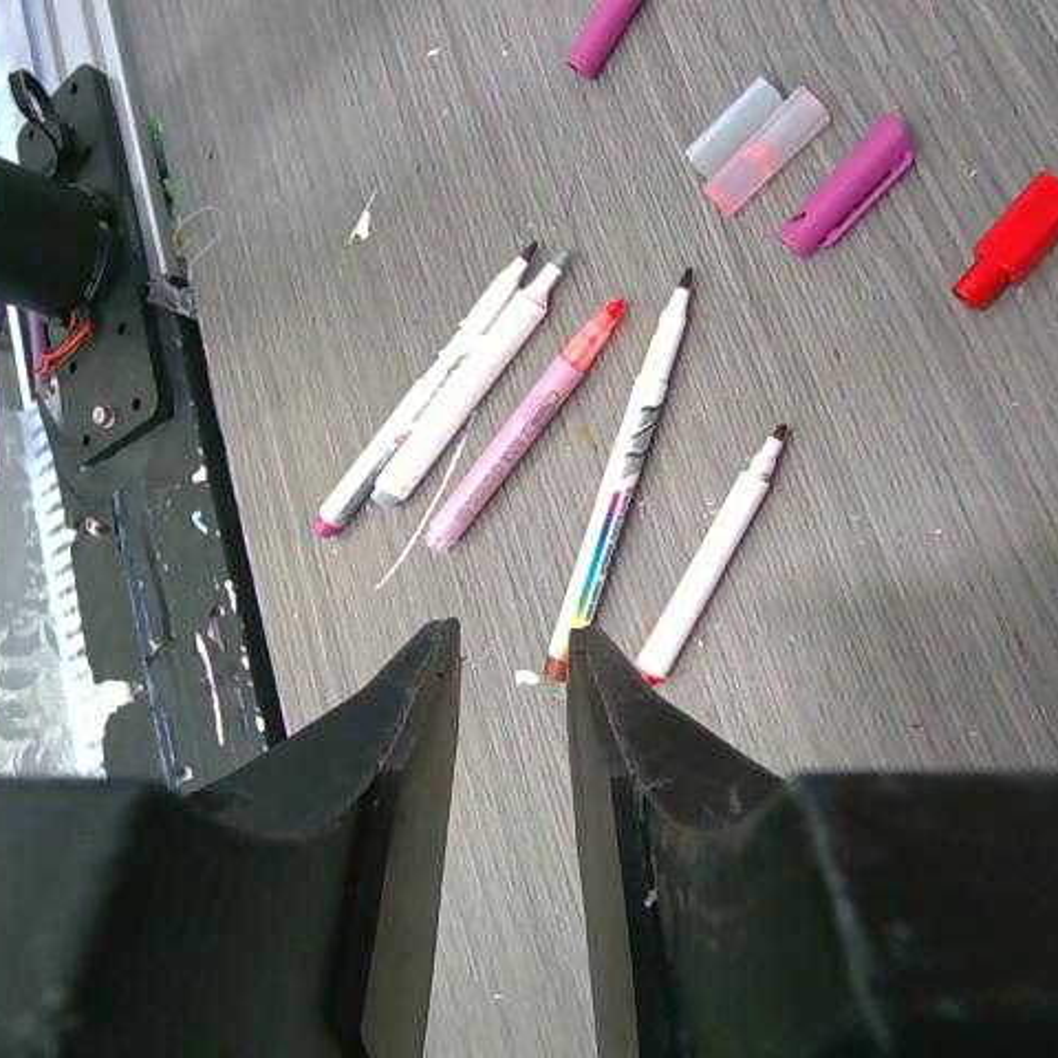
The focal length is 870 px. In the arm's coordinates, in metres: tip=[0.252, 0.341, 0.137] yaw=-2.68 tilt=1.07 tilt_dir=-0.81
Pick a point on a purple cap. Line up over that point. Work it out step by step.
Purple cap: pixel (880, 159)
Spot straight below the gripper: (718, 640)
Offset right in the picture ≈ 0.054 m
Offset up in the picture ≈ 0.129 m
Picture right, in the arm's axes = (cos(yaw), sin(yaw)) = (cos(-2.68), sin(-2.68)) = (-0.895, -0.445)
Picture up, in the arm's axes = (-sin(yaw), cos(yaw)) = (0.445, -0.895)
Move = offset right × picture right + offset up × picture up = 0.054 × (-0.895, -0.445) + 0.129 × (0.445, -0.895) = (0.009, -0.139) m
Target = tip + move = (0.252, 0.341) + (0.009, -0.139) = (0.261, 0.202) m
Length of the move = √(0.009² + (-0.139)²) = 0.139 m
Lined up already (within 0.02 m)? 0.139 ≥ 0.02, so no
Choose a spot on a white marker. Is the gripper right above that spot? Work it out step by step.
White marker: pixel (523, 314)
Spot straight below the gripper: (718, 640)
Offset right in the picture ≈ -0.061 m
Offset up in the picture ≈ 0.109 m
Picture right, in the arm's axes = (cos(yaw), sin(yaw)) = (cos(-2.68), sin(-2.68)) = (-0.895, -0.445)
Picture up, in the arm's axes = (-sin(yaw), cos(yaw)) = (0.445, -0.895)
Move = offset right × picture right + offset up × picture up = -0.061 × (-0.895, -0.445) + 0.109 × (0.445, -0.895) = (0.103, -0.070) m
Target = tip + move = (0.252, 0.341) + (0.103, -0.070) = (0.355, 0.271) m
Length of the move = √(0.103² + (-0.070)²) = 0.125 m
Lined up (within 0.02 m)? 0.125 ≥ 0.02, so no
